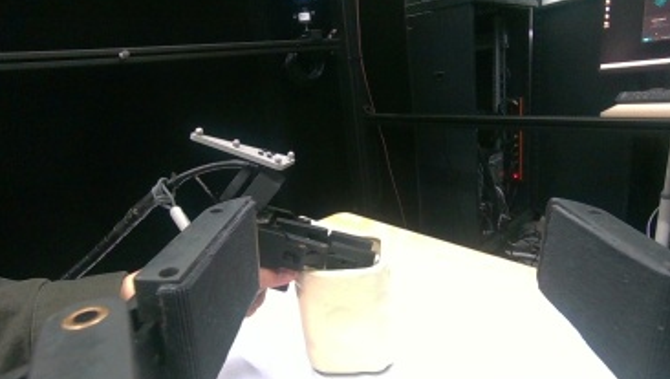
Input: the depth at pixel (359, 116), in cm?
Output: About 156.8 centimetres.
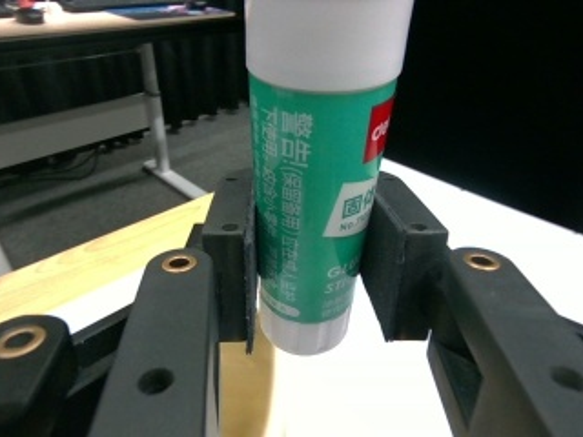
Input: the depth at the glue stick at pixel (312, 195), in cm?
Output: About 8.4 centimetres.
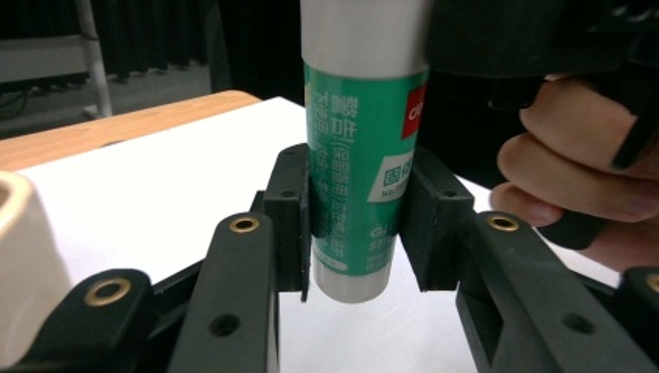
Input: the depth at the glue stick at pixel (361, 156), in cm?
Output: About 8.2 centimetres.
